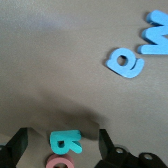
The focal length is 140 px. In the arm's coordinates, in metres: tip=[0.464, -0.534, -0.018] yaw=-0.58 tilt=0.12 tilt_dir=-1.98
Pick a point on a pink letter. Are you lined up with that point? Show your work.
Pink letter: pixel (60, 161)
Spot straight below the gripper: (63, 136)
Error right in the image ≈ -0.003 m
Error up in the image ≈ -0.020 m
Image right, in the arm's axes = (cos(yaw), sin(yaw)) = (cos(-0.58), sin(-0.58)) = (0.836, -0.548)
Image up, in the arm's axes = (-sin(yaw), cos(yaw)) = (0.548, 0.836)
Move = error right * image right + error up * image up = -0.003 * (0.836, -0.548) + (-0.020) * (0.548, 0.836) = (-0.013, -0.015) m
New position = tip + move = (0.464, -0.534) + (-0.013, -0.015) = (0.451, -0.549) m
Distance to move = sqrt((-0.013)^2 + (-0.015)^2) = 0.01985 m
Lined up (within 0.02 m)? 0.01985 < 0.02, so yes
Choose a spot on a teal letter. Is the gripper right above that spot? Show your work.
Teal letter: pixel (63, 141)
Spot straight below the gripper: (63, 136)
Error right in the image ≈ 0.001 m
Error up in the image ≈ 0.002 m
Image right, in the arm's axes = (cos(yaw), sin(yaw)) = (cos(-0.58), sin(-0.58)) = (0.836, -0.548)
Image up, in the arm's axes = (-sin(yaw), cos(yaw)) = (0.548, 0.836)
Move = error right * image right + error up * image up = 0.001 * (0.836, -0.548) + 0.002 * (0.548, 0.836) = (0.002, 0.001) m
New position = tip + move = (0.464, -0.534) + (0.002, 0.001) = (0.466, -0.533) m
Distance to move = sqrt(0.002^2 + 0.001^2) = 0.002 m
Lined up (within 0.02 m)? 0.002 < 0.02, so yes
